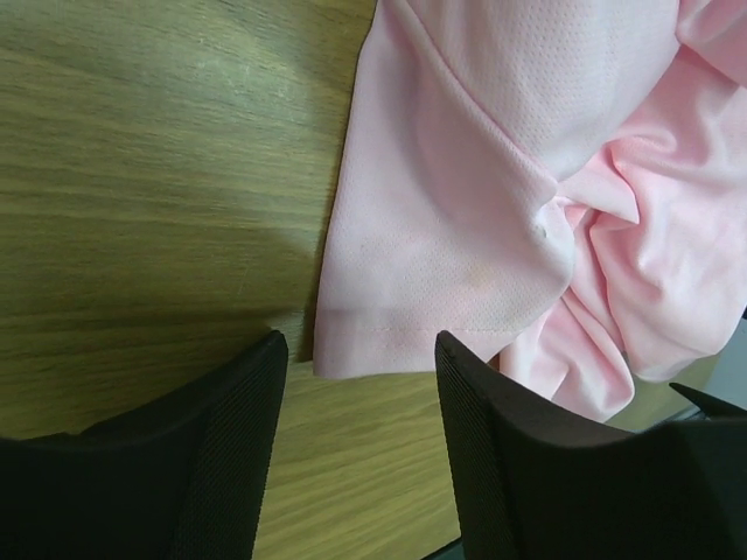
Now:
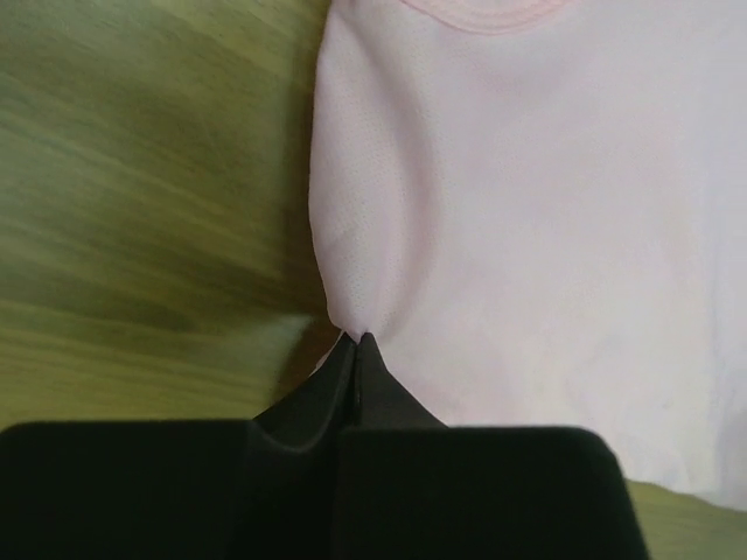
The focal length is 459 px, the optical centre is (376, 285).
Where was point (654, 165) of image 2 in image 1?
out of view
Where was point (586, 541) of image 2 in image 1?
on the gripper
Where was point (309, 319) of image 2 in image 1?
moved
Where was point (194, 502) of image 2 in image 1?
on the gripper
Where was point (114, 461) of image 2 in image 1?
on the gripper
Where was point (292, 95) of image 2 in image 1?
moved
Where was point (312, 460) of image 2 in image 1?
on the gripper
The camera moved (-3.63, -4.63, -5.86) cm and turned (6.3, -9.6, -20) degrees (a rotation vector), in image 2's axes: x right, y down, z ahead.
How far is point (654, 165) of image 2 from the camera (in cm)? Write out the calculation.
Same point in image 1: out of view, so can't triangulate
Depth by eye ≈ 18.9 cm
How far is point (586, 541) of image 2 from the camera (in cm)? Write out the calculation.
Same point in image 1: it moves with the camera, so can't triangulate
Depth by eye ≈ 2.9 cm
